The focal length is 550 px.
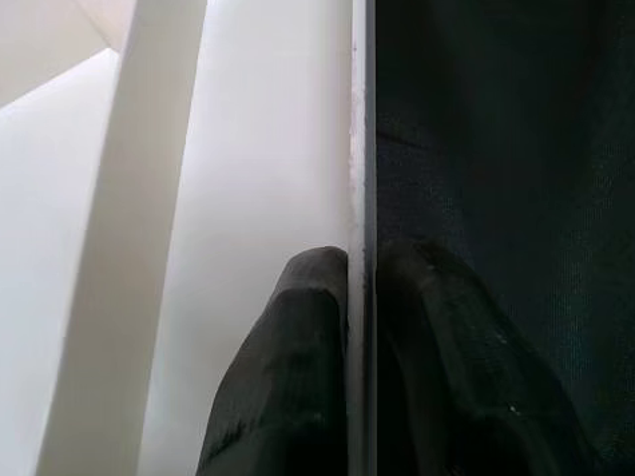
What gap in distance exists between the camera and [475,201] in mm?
155

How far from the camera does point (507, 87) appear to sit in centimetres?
17.2

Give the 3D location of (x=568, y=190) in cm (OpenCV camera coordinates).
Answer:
(7.2, -1.4, 15.5)

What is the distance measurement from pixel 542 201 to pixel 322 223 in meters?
0.06

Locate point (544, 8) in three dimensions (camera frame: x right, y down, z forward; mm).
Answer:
(78, -78, 180)

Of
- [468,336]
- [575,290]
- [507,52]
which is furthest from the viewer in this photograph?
[507,52]

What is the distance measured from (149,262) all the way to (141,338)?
0.065 ft

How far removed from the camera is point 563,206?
6.05 inches

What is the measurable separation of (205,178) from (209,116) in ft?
0.07

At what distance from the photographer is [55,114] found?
0.613ft

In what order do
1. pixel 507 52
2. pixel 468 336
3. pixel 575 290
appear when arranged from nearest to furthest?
pixel 468 336 → pixel 575 290 → pixel 507 52

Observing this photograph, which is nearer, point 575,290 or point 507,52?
point 575,290

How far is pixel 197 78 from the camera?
177 millimetres

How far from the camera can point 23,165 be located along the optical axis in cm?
18.5

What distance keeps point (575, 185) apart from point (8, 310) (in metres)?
0.17

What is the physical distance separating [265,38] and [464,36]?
0.223 ft

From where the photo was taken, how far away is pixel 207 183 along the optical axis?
6.30 inches

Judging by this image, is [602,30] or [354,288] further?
[602,30]

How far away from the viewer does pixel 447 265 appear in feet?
0.26

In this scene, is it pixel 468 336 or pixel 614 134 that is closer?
pixel 468 336

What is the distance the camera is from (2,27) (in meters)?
0.17

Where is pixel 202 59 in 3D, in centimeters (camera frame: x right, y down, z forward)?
(-3.9, -6.0, 17.9)

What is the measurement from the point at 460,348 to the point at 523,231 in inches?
3.77
